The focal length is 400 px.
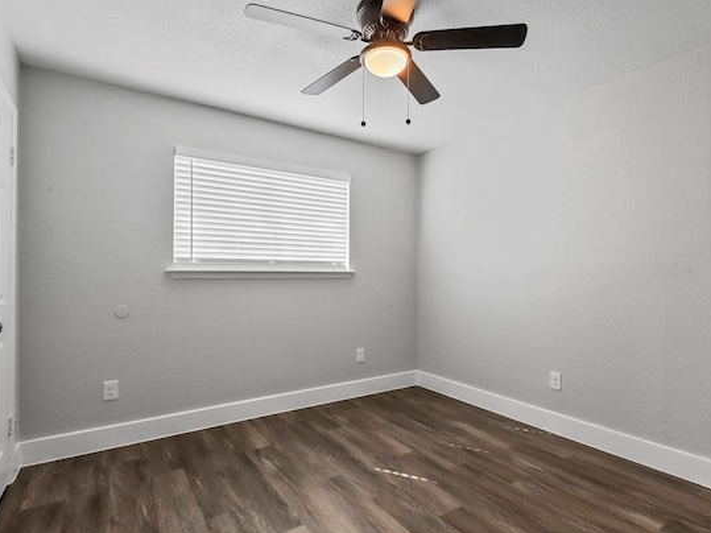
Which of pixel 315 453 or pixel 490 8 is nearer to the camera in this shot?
pixel 490 8

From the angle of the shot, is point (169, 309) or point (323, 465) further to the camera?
point (169, 309)

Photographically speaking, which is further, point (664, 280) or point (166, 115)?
point (166, 115)

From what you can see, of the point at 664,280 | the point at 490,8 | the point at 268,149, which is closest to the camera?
the point at 490,8

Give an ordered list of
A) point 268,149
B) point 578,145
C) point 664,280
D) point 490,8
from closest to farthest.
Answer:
point 490,8
point 664,280
point 578,145
point 268,149

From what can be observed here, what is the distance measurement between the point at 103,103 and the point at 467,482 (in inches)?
126

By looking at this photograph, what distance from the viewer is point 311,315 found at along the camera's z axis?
345 centimetres

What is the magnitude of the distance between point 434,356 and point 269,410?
1.61 metres

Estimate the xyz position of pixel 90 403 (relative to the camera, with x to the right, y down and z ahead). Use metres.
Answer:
(-1.68, 0.87, 2.60)

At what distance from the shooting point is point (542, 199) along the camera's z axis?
2.92 metres

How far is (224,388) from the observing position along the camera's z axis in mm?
3053

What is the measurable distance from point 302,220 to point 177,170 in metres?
1.02

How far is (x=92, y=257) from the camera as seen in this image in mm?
2621

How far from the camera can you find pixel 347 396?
141 inches

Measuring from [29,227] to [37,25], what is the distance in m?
1.10

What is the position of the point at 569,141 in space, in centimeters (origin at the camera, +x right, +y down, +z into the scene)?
(150, -88, 275)

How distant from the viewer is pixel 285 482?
7.16 feet

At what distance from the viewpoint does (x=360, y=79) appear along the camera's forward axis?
252 cm

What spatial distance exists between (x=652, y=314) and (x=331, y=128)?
8.78 ft

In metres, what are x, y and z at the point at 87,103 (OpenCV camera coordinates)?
(-1.70, -1.03, 2.62)

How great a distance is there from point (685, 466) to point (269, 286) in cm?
291

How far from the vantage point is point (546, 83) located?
2.54 m

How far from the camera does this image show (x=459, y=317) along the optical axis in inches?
141
